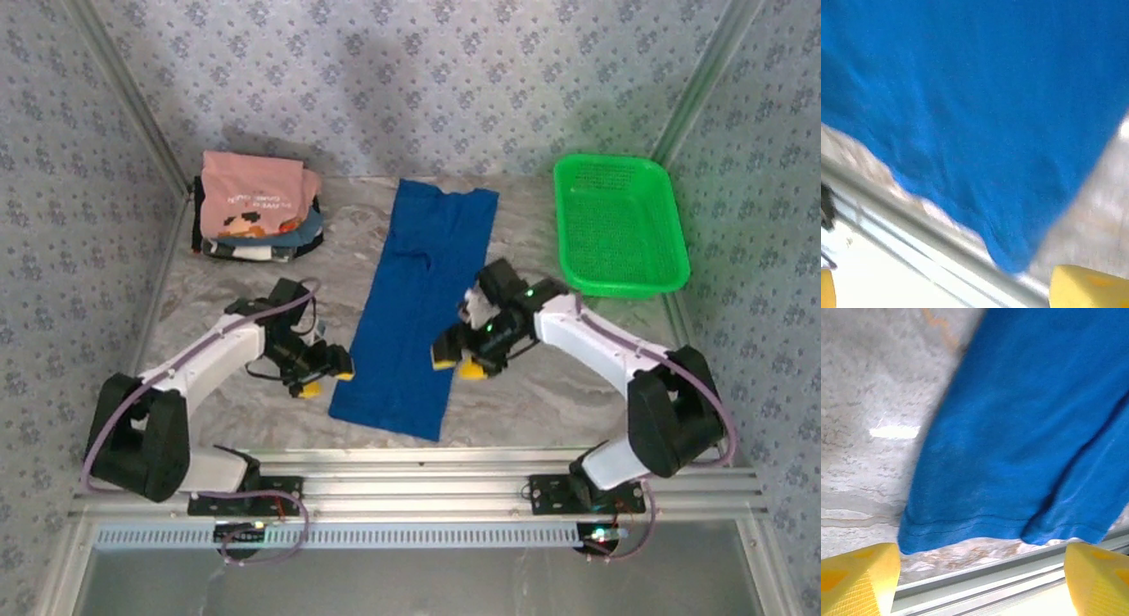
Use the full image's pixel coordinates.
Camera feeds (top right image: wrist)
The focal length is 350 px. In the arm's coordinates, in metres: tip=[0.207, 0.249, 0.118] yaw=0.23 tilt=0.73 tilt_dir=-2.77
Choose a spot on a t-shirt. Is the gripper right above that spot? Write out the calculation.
T-shirt: pixel (1009, 72)
Where the gripper would land: (1087, 141)
Offset right in the image ≈ -0.044 m
Offset up in the image ≈ 0.024 m
Image right, in the arm's axes = (cos(yaw), sin(yaw)) = (cos(0.23), sin(0.23)) = (0.974, 0.228)
Image up, in the arm's axes = (-sin(yaw), cos(yaw)) = (-0.228, 0.974)
Move = offset right × image right + offset up × image up = -0.044 × (0.974, 0.228) + 0.024 × (-0.228, 0.974) = (-0.048, 0.013) m
Goal = tip + move = (0.207, 0.249) + (-0.048, 0.013) = (0.159, 0.262) m
Distance to move = √((-0.048)² + 0.013²) = 0.050 m
Lined up (within 0.02 m)? 0.050 ≥ 0.02, so no
